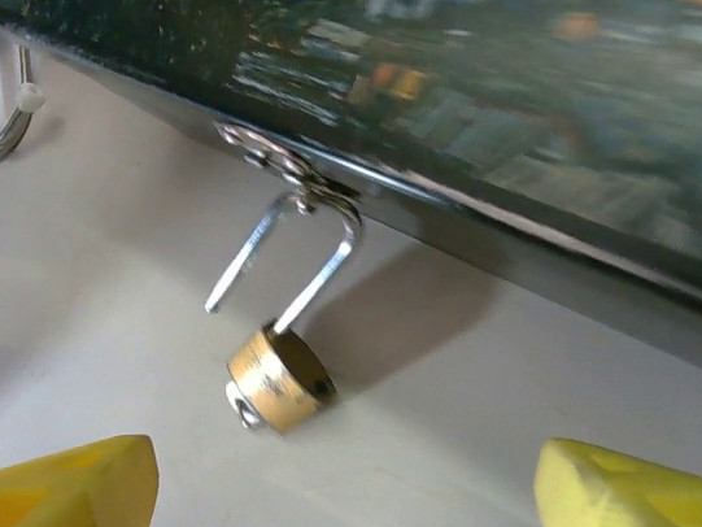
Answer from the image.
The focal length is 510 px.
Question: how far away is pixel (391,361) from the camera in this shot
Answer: approx. 157 mm

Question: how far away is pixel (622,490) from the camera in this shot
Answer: approx. 71 mm

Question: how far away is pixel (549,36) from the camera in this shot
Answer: approx. 68 mm

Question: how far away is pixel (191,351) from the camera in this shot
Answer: approx. 190 mm

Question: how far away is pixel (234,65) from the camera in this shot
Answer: approx. 91 mm

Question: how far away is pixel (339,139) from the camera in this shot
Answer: approx. 79 mm

